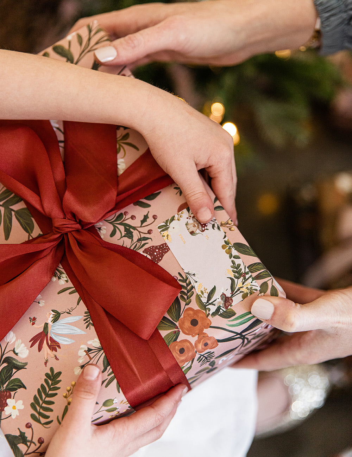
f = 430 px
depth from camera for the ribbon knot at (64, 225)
From where the picture was taken, the ribbon knot at (64, 225) is about 11.0 in away.
